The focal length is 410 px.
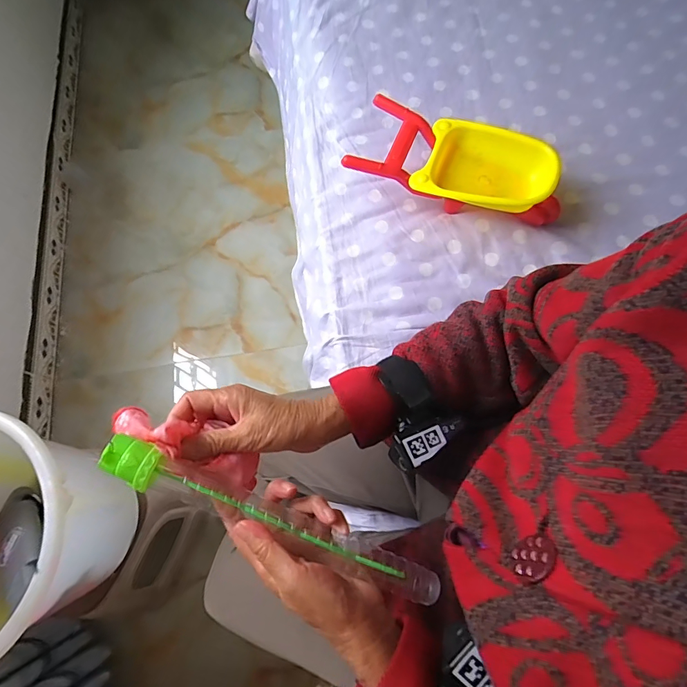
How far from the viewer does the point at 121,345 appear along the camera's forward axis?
3.728 ft

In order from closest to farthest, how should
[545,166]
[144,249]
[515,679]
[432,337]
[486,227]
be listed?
1. [515,679]
2. [432,337]
3. [545,166]
4. [486,227]
5. [144,249]

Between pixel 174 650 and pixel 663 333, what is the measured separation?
1.142 meters

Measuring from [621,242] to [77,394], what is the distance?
122.5 cm

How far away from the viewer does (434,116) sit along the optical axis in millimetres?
700

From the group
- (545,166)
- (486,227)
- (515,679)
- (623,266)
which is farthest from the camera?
(486,227)

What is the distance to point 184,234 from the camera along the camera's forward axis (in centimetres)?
118.7

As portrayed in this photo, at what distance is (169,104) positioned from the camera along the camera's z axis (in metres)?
1.369

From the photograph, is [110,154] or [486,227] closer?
[486,227]

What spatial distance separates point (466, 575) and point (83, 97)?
5.759ft

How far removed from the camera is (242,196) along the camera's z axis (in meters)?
1.238

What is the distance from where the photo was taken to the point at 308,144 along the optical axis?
26.72 inches

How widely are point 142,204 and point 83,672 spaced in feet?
3.866

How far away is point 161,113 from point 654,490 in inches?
63.45

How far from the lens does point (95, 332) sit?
115.0 cm

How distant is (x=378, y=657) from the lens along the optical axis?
0.270 meters

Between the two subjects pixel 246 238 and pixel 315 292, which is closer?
pixel 315 292

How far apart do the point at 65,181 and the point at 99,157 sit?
142mm

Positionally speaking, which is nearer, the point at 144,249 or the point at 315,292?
the point at 315,292

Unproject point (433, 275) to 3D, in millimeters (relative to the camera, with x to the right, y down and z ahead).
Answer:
(129, -97, 585)

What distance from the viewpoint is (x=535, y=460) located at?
262 mm

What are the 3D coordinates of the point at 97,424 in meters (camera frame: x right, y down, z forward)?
(-0.633, 0.207, 1.051)

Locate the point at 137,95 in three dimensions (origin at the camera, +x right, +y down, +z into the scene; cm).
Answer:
(-68.5, -82.2, 135.8)
